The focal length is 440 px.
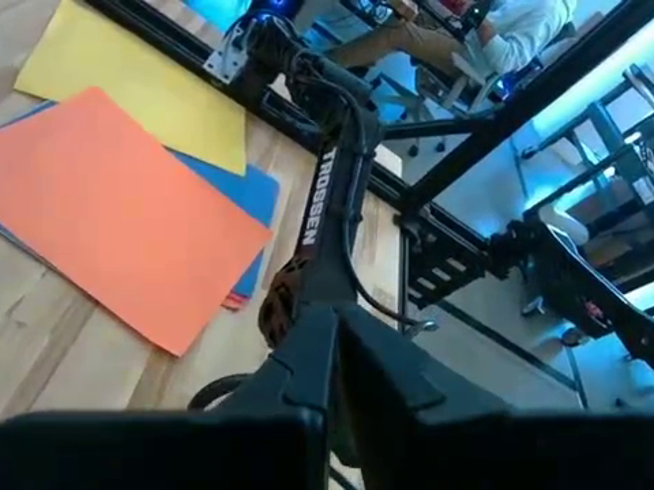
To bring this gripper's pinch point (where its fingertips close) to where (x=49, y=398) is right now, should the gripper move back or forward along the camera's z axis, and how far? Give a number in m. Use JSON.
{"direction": "forward", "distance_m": 0.245}

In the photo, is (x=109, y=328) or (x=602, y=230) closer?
(x=109, y=328)

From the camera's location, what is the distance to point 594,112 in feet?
12.699

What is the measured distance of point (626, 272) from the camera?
274.4 cm

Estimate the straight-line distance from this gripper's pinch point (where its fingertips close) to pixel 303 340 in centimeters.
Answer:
3.1

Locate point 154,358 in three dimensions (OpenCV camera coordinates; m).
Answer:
(-0.173, 0.114, 0.429)

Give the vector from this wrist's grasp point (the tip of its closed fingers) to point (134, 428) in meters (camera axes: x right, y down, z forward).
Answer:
(-0.018, -0.006, -0.077)

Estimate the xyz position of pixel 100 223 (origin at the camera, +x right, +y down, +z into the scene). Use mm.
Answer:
(-252, -23, 473)

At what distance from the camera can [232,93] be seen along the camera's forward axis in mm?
754

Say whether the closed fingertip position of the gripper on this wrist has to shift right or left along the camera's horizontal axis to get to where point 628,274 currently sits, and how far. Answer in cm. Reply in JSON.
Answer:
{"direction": "right", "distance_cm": 179.5}

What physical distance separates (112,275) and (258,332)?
6.95 inches

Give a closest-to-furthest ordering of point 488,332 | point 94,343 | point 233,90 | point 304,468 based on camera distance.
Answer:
point 304,468 → point 94,343 → point 233,90 → point 488,332

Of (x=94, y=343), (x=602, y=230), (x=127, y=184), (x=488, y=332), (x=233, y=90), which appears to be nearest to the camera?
(x=94, y=343)

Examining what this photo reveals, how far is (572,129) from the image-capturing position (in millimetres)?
4242

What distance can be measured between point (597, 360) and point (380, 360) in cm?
354.9

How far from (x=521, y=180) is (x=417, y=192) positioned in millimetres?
3632

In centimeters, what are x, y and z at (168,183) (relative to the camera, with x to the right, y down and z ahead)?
(-20.8, -8.1, 56.5)

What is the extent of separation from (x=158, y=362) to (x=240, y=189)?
29.4 cm

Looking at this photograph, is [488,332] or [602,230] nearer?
[488,332]

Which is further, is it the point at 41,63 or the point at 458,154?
the point at 458,154

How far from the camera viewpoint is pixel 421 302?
1.063 meters

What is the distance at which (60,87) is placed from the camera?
0.544 metres

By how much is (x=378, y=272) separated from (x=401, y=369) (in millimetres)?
666

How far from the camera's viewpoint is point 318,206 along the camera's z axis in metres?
0.389

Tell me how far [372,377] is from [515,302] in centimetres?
299.4

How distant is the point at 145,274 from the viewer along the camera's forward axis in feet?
1.549

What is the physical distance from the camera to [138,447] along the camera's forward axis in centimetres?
3.3
